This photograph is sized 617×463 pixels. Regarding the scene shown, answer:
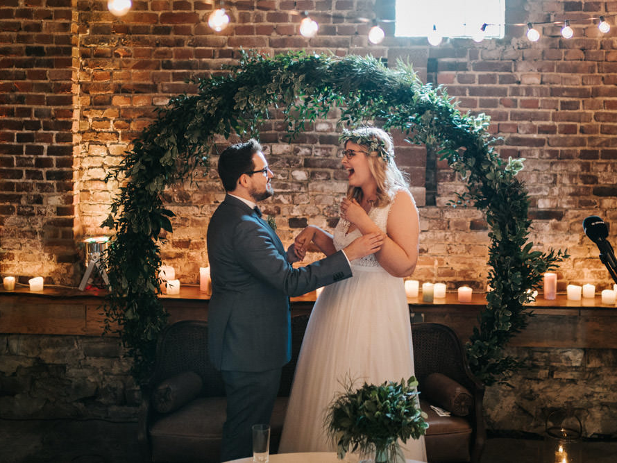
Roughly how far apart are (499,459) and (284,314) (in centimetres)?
178

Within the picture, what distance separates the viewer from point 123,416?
13.6 ft

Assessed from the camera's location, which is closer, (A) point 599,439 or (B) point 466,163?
(B) point 466,163

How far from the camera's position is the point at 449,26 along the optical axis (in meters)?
4.08

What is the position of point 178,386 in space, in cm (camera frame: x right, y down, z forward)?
(-72, 86, 332)

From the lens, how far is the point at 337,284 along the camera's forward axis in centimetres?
301

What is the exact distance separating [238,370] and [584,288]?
8.18 ft

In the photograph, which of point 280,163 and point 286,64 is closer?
point 286,64

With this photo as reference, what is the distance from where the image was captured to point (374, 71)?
3202 millimetres

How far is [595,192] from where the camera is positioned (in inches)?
160

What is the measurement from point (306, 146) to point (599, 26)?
2.01 meters

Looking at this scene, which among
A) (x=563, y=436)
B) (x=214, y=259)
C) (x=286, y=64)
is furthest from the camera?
(x=563, y=436)

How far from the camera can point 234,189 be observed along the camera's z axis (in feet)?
9.13

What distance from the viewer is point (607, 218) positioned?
4.09 metres

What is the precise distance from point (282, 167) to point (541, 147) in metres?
1.78

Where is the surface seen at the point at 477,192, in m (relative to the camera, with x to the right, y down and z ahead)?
(0.97, -0.22, 3.41)

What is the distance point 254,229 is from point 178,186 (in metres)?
1.76

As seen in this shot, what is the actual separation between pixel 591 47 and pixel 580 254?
55.1 inches

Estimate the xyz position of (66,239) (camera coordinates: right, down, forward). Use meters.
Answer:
(-1.67, 0.05, 4.14)

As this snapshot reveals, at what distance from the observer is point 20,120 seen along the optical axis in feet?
13.4

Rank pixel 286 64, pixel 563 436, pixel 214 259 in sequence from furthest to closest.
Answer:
pixel 563 436 → pixel 286 64 → pixel 214 259

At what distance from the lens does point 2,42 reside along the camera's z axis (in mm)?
4078

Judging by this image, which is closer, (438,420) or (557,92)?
(438,420)
